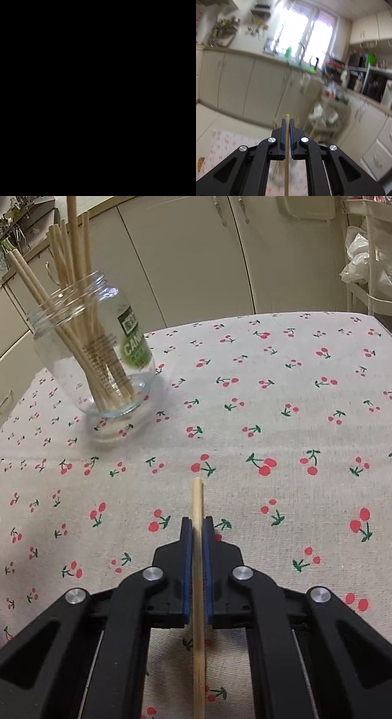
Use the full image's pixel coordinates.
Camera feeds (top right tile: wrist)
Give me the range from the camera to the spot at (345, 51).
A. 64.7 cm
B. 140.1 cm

B. 140.1 cm

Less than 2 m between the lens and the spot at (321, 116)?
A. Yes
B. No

A. Yes

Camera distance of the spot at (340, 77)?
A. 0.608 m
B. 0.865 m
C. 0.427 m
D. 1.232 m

D. 1.232 m

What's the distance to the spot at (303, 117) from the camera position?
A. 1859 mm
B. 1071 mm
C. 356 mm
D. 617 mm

B. 1071 mm

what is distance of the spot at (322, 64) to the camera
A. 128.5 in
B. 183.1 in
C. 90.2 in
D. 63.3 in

D. 63.3 in

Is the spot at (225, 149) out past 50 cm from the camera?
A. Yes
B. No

B. No

